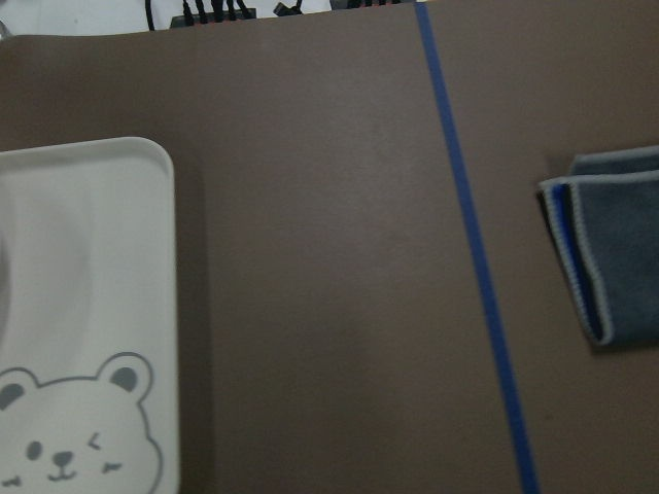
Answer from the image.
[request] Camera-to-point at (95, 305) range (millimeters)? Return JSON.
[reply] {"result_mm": 315}
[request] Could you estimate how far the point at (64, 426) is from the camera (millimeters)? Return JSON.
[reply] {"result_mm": 288}
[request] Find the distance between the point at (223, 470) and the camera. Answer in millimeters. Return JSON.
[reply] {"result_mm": 283}
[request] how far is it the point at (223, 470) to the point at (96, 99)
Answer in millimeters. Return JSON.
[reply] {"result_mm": 290}
